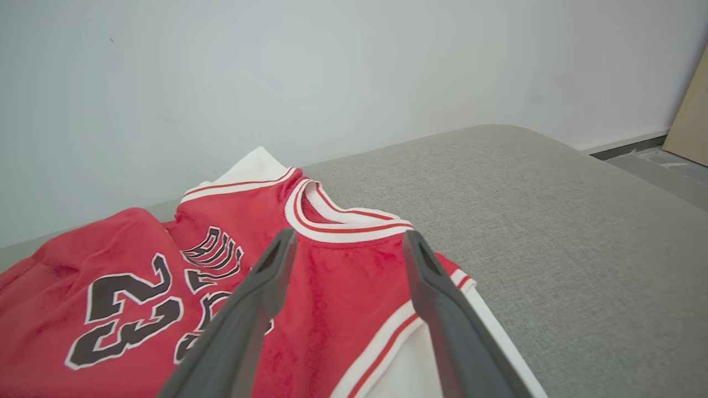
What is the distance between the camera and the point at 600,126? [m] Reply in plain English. I'd say 0.742 metres.
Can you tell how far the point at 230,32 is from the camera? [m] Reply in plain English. Depth: 0.484 metres.
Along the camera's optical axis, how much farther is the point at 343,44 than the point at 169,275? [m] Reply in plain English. That's about 0.302 metres.
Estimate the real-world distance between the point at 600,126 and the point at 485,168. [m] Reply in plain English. Roughly 0.723 metres.
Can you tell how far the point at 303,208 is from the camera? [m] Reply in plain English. Maybe 0.277 metres.
